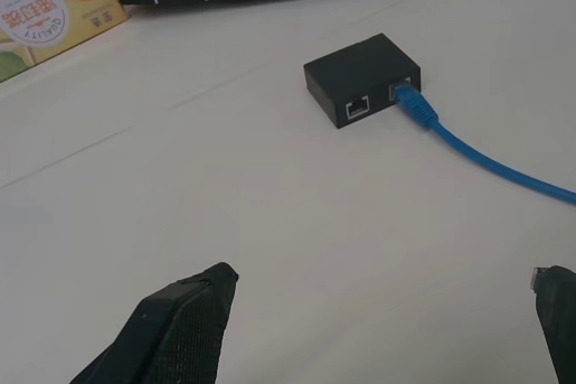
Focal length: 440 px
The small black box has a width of 5.7 cm.
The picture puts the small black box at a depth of 24.3 cm.
